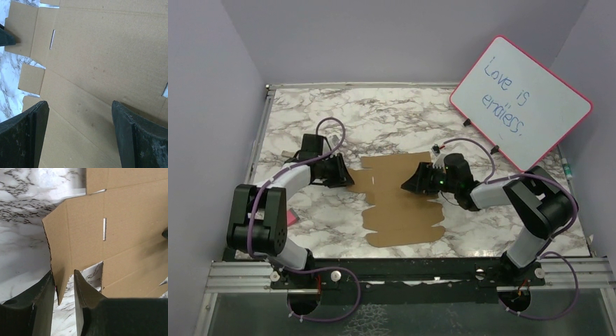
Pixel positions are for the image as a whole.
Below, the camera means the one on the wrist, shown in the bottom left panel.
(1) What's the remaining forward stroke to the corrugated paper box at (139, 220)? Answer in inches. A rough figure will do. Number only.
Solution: 4
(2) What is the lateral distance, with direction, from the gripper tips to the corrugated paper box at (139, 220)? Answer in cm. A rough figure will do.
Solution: right: 10
